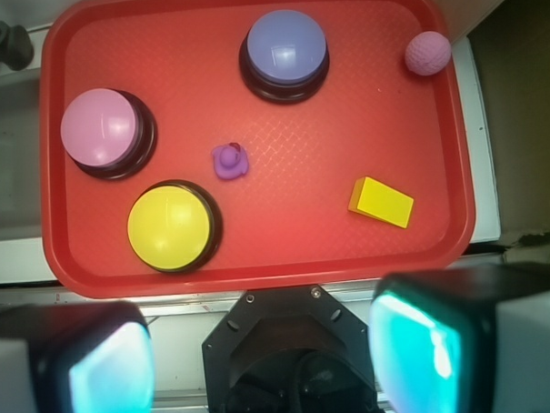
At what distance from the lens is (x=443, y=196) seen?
299mm

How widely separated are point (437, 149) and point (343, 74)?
12.2cm

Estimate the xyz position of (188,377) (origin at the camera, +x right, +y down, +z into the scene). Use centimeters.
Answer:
(-8.1, 16.2, 27.2)

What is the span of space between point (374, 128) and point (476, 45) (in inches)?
6.16

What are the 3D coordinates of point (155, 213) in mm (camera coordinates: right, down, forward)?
(-98, 5, 241)

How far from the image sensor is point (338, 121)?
11.81 inches

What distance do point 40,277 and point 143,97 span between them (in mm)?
206

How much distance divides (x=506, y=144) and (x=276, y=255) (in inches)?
10.00

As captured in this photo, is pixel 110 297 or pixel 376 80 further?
pixel 376 80

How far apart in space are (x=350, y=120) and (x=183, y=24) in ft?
0.65

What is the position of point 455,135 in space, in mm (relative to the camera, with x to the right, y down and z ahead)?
(176, -69, 289)

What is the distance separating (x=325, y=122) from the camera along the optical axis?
29.9cm

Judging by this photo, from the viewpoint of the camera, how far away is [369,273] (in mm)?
279

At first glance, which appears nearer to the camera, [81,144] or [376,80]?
[81,144]

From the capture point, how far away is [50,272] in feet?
0.90

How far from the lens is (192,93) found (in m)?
0.29

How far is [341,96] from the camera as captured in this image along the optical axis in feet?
0.99

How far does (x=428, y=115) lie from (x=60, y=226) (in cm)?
38.1

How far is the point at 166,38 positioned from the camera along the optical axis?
299 mm

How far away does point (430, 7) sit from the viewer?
0.30 m
